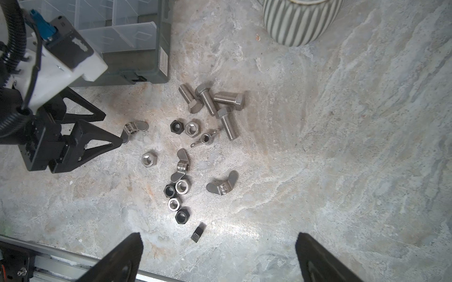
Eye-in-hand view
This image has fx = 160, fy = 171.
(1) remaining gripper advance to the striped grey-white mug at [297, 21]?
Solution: about 0.183 m
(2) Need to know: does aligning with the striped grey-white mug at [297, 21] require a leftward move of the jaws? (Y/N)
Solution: N
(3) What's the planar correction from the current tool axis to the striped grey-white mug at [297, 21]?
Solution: 0.102 m right / 0.136 m up
